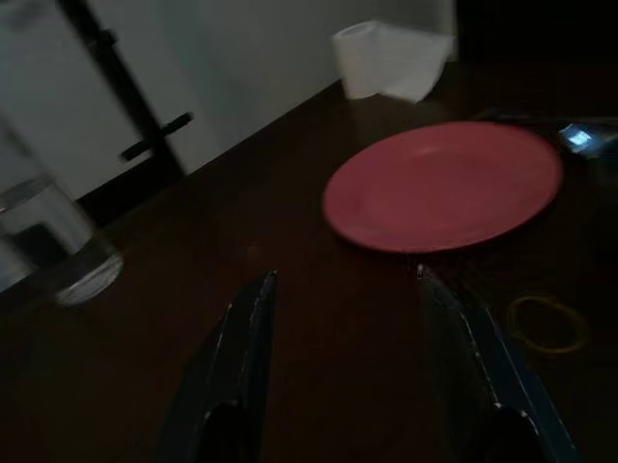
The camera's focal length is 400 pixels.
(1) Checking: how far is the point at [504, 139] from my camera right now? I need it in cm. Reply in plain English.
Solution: From the lens, the point at [504, 139] is about 39.9 cm away.
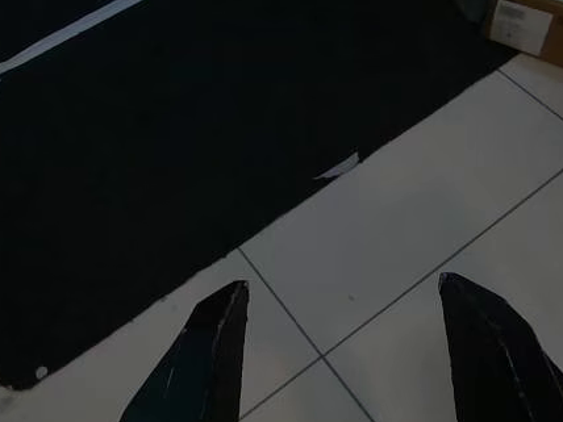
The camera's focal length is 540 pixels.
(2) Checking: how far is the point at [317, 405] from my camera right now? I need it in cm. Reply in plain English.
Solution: From the lens, the point at [317, 405] is about 70.6 cm away.
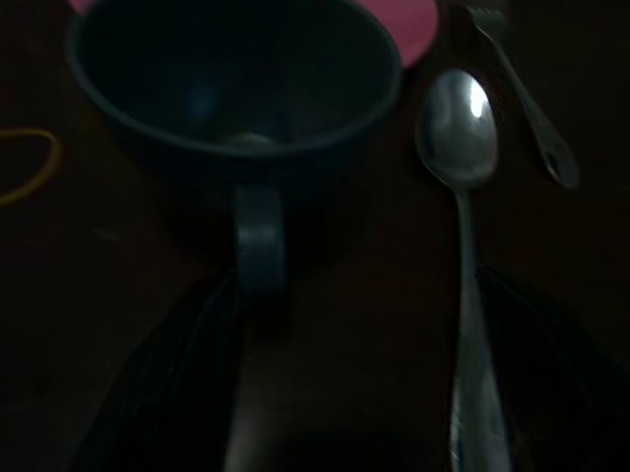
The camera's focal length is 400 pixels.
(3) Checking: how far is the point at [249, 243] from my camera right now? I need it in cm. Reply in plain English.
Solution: From the lens, the point at [249, 243] is about 11.1 cm away.
